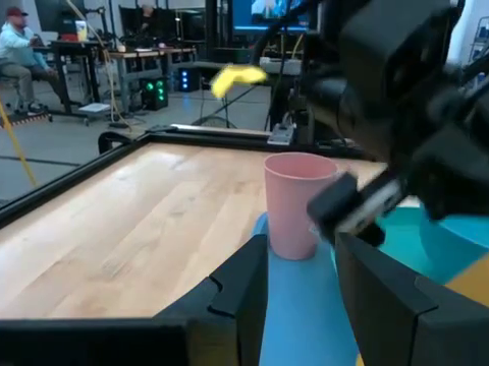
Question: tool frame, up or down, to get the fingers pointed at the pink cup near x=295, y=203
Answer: down

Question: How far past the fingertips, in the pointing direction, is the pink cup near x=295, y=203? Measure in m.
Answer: 0.226

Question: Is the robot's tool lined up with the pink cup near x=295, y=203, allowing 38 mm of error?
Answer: no

